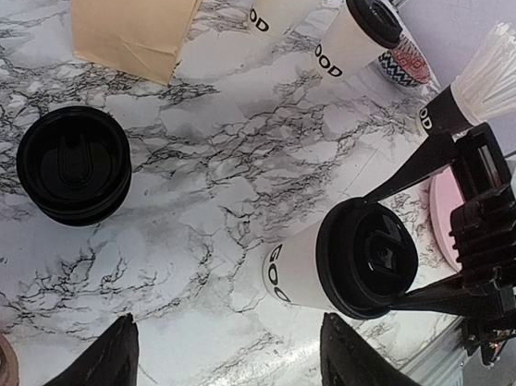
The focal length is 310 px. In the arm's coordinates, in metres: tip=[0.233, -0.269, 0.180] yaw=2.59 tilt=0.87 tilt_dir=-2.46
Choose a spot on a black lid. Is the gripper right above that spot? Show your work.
Black lid: pixel (73, 155)
Where the gripper would land: (156, 305)
Offset right in the image ≈ -0.078 m
Offset up in the image ≈ 0.114 m
Image right, in the arm's axes = (cos(yaw), sin(yaw)) = (cos(2.59), sin(2.59)) = (-0.852, 0.524)
Image up, in the arm's axes = (-sin(yaw), cos(yaw)) = (-0.524, -0.852)
Move = offset right × image right + offset up × image up = -0.078 × (-0.852, 0.524) + 0.114 × (-0.524, -0.852) = (0.007, -0.138) m
Goal = tip + move = (0.233, -0.269) + (0.007, -0.138) = (0.240, -0.407) m
Distance to move = √(0.007² + (-0.138)²) = 0.138 m
Lined up (within 0.02 m)? 0.138 ≥ 0.02, so no
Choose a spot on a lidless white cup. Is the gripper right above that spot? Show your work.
Lidless white cup: pixel (285, 2)
Where the gripper would land: (156, 305)
Offset right in the image ≈ 0.114 m
Offset up in the image ≈ 0.324 m
Image right, in the arm's axes = (cos(yaw), sin(yaw)) = (cos(2.59), sin(2.59)) = (-0.852, 0.524)
Image up, in the arm's axes = (-sin(yaw), cos(yaw)) = (-0.524, -0.852)
Move = offset right × image right + offset up × image up = 0.114 × (-0.852, 0.524) + 0.324 × (-0.524, -0.852) = (-0.267, -0.216) m
Goal = tip + move = (0.233, -0.269) + (-0.267, -0.216) = (-0.034, -0.485) m
Distance to move = √((-0.267)² + (-0.216)²) = 0.343 m
Lined up (within 0.02 m)? 0.343 ≥ 0.02, so no
